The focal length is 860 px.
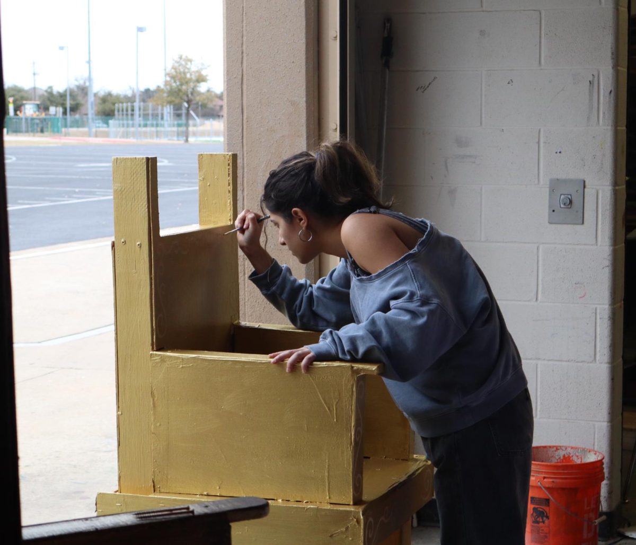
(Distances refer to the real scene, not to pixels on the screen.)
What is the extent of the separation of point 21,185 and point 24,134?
28.9 meters

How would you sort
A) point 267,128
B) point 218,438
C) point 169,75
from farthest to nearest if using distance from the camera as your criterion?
point 169,75, point 267,128, point 218,438

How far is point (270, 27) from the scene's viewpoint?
3.04 m

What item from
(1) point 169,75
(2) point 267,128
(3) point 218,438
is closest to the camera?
(3) point 218,438

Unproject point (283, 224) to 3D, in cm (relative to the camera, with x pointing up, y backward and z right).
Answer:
(12, -209, -8)

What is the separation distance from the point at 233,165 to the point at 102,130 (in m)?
47.2

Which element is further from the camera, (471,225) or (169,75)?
(169,75)

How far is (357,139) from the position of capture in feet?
10.7

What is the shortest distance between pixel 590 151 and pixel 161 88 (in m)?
42.8

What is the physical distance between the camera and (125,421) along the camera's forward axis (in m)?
1.90

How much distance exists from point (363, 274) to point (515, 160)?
1513 millimetres

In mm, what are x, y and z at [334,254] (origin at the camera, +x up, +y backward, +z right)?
(45, -2107, 40)

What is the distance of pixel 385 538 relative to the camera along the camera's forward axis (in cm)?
189

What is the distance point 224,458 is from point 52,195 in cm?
1565

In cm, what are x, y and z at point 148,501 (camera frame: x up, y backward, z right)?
(-49, -184, -36)

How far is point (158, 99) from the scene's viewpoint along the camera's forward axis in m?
44.8

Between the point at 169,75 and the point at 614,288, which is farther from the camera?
the point at 169,75

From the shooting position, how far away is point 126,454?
1.90 m

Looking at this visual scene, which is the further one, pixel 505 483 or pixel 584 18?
pixel 584 18

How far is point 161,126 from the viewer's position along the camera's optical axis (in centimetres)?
4534

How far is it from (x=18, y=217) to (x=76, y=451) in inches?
377

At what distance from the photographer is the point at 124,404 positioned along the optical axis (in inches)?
74.5

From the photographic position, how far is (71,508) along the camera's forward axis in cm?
380
